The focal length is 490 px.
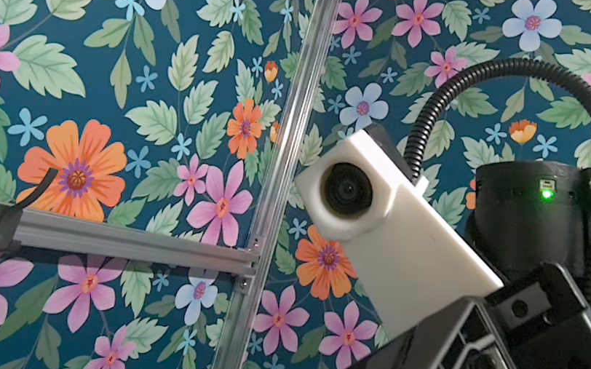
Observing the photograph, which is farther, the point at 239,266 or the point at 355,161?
the point at 239,266

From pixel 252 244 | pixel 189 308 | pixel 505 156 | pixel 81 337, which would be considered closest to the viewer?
pixel 81 337

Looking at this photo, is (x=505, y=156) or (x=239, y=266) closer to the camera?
(x=505, y=156)

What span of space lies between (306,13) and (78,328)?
571 millimetres

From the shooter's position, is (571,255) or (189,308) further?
(189,308)

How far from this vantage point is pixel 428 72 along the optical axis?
78.2 centimetres

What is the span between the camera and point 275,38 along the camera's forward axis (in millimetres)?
800

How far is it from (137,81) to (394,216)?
473 millimetres

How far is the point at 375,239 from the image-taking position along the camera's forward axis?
0.653ft

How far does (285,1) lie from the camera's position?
0.804 meters

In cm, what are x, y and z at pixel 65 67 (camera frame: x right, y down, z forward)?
(-22.6, -11.3, 52.3)

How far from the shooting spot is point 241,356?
824 millimetres

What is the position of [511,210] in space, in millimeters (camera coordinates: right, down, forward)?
(112, 13, 241)

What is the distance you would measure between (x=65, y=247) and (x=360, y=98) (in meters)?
0.494

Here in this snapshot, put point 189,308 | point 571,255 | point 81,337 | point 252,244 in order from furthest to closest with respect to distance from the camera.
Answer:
point 252,244 → point 189,308 → point 81,337 → point 571,255

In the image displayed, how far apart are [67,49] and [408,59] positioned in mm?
510

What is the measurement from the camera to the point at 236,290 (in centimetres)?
83.2

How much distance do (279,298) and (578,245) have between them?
0.631 meters

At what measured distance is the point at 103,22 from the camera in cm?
54.7

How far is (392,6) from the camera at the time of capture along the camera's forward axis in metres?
0.843

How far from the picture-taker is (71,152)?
55.0 cm

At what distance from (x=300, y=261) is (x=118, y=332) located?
28.2cm

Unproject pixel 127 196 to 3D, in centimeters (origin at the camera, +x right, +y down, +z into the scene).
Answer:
(-19.2, 1.0, 61.8)
